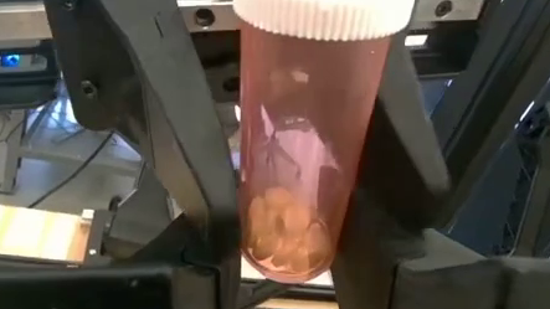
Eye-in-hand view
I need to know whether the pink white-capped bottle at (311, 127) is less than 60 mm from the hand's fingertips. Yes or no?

yes

